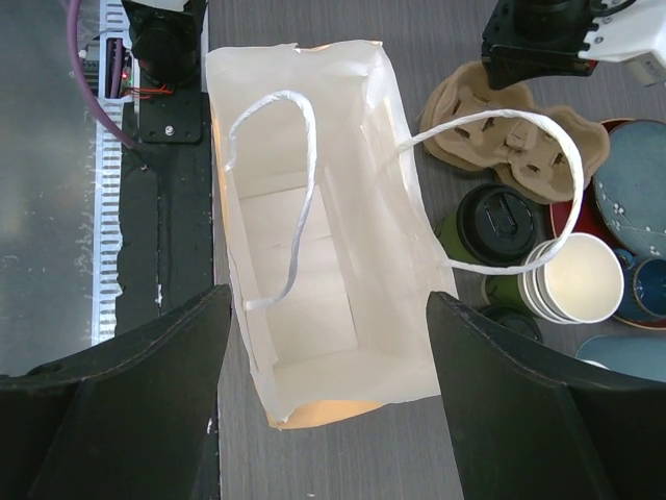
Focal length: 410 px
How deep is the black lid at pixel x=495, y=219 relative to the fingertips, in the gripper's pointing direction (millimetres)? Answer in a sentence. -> Projected onto the approach axis, the distance from the fingertips to the black lid at pixel x=495, y=219 comes to 209 millimetres.
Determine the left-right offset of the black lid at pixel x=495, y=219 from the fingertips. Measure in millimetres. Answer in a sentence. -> The TCP must translate sideways to align with the black lid at pixel x=495, y=219, by 167 millimetres to the right.
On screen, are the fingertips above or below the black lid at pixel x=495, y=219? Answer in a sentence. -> The fingertips appear below the black lid at pixel x=495, y=219 in the picture.
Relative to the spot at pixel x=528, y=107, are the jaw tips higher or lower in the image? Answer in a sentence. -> The jaw tips are lower in the image.
